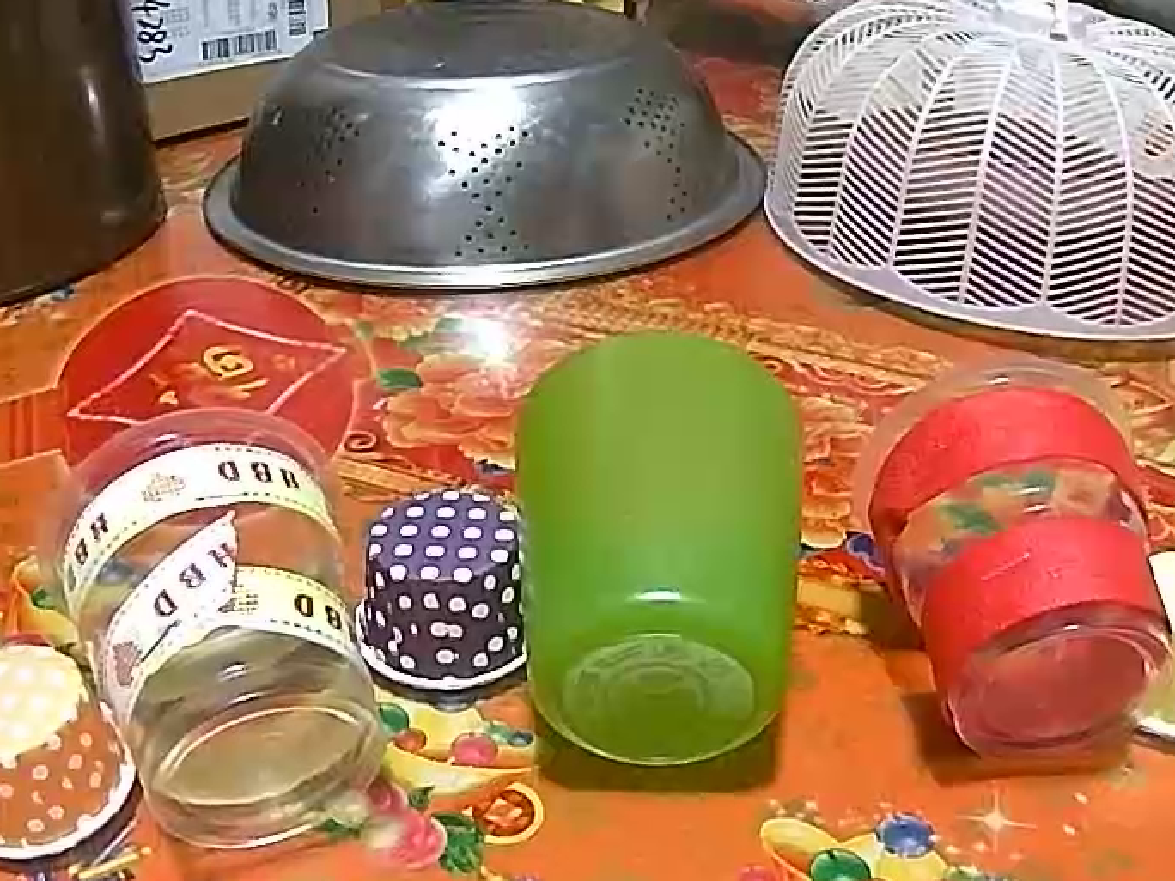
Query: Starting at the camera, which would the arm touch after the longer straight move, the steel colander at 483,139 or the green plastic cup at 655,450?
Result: The steel colander
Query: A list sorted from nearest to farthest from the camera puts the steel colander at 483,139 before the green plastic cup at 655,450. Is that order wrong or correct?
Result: Wrong
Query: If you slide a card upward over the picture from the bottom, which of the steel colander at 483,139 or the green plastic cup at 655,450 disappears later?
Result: The steel colander
